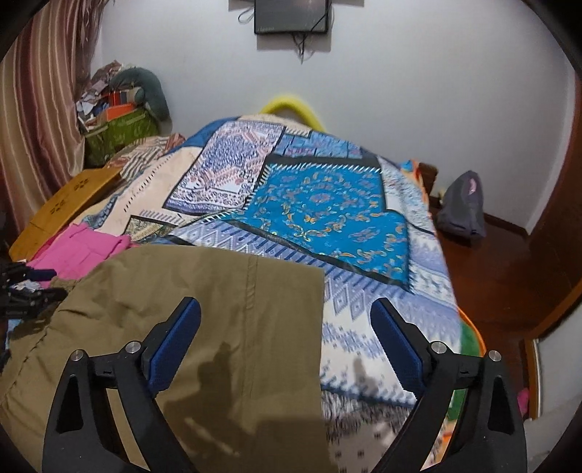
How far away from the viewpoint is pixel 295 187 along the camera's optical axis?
1.301ft

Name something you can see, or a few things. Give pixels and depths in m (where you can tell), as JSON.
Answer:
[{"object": "dark screen", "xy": [291, 16]}, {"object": "striped curtain", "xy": [39, 120]}, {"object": "bed", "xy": [363, 284], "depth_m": 0.245}, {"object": "grey bag", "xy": [464, 207], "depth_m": 0.989}, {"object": "green basket", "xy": [120, 134], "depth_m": 1.083}]

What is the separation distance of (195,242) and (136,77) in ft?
5.587

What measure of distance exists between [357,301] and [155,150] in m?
1.005

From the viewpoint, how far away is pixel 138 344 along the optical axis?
66 millimetres

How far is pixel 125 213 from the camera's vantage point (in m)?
0.382

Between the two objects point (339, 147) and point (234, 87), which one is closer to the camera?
point (339, 147)

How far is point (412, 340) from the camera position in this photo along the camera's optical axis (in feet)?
0.239

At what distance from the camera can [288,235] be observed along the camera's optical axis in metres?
0.291

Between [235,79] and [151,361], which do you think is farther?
[235,79]

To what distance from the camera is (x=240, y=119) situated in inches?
24.27

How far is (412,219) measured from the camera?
319 millimetres

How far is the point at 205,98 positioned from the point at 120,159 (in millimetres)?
798

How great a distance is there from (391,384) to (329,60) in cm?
140.3

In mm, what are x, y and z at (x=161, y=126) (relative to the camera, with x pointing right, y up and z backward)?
(-985, 917, -1432)

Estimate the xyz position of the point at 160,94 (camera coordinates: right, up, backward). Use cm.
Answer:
(-88.7, 104.5, -117.1)

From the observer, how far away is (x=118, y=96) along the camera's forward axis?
0.994 meters

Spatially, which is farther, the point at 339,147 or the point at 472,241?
the point at 472,241
